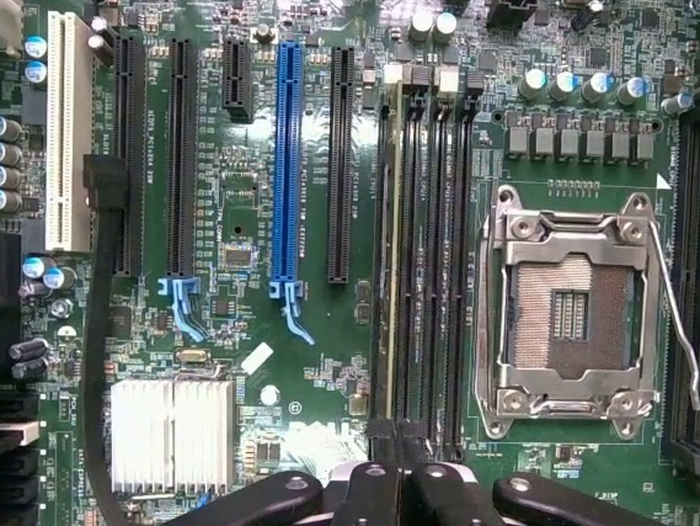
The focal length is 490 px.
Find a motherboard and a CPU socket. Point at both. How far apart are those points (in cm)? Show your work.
Motherboard: pixel (426, 214), depth ≈ 19.5 cm
CPU socket: pixel (567, 281), depth ≈ 19.7 cm
Gap across the image ≈ 6.4 cm
Depth gap = 19.7 - 19.5 = 0.2 cm
Distance = sqrt(gap across the image^2 + depth gap^2) = sqrt(6.4^2 + 0.2^2) = 6.4 cm
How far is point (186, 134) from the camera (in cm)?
18.5
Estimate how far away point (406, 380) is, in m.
0.195
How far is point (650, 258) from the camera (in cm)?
20.0
